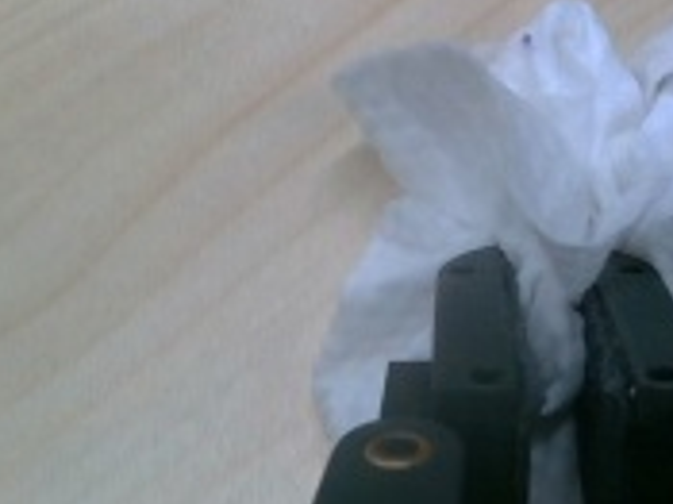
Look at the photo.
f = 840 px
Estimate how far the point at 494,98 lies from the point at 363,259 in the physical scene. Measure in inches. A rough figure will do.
About 1 in.
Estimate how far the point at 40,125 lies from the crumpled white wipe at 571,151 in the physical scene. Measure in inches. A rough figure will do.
About 3 in.
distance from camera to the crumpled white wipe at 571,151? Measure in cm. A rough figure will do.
About 9 cm.
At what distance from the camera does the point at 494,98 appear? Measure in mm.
About 94 mm.
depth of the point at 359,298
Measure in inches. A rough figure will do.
About 4 in.
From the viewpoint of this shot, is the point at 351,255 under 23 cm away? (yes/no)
Yes.
